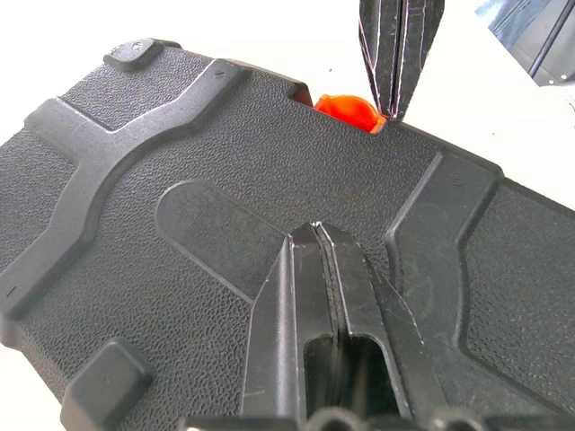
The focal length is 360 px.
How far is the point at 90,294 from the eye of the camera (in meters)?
0.11

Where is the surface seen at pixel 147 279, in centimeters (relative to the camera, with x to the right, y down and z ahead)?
(-4.2, 1.9, 10.8)

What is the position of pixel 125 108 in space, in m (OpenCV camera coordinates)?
(-0.069, -0.046, 0.150)

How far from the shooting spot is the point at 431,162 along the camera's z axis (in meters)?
0.12

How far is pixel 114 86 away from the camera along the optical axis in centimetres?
15.8

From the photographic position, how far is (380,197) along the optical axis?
0.367 feet

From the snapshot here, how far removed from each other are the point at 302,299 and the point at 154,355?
0.185ft

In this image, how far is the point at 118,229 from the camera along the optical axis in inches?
4.69

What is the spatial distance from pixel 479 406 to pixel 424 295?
0.03m

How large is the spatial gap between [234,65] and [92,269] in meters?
0.10

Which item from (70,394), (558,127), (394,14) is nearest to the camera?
(70,394)

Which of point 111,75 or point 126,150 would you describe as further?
point 111,75

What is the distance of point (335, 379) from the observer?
6.1cm

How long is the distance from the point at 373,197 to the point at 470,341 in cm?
4.8

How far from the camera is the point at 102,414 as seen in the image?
9.1cm

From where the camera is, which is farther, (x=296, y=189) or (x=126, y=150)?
(x=126, y=150)

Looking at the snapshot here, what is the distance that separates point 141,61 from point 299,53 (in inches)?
4.28

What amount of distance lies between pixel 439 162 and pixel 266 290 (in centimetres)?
7.8

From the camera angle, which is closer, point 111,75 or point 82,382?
point 82,382

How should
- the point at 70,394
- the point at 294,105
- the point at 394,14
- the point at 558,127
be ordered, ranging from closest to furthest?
the point at 70,394, the point at 394,14, the point at 294,105, the point at 558,127

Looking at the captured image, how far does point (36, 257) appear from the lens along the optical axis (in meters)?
0.12

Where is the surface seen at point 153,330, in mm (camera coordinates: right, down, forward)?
(-38, 32, 100)

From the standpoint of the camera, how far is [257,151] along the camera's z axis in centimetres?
12.8
